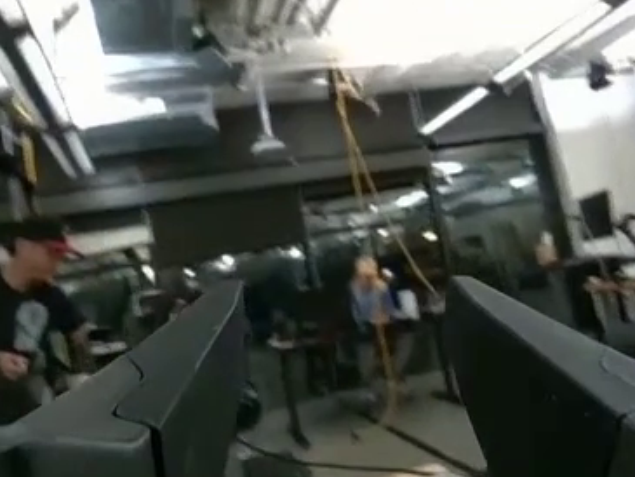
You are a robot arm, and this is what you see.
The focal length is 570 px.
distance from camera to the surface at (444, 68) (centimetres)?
500.2 cm
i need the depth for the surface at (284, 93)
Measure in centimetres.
494.5 cm
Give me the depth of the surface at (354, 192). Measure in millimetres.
5007 mm
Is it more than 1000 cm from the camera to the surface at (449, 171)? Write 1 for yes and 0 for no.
0
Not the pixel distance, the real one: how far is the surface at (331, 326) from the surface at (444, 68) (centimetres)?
246.2 cm
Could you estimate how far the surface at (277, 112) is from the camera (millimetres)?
5056 mm
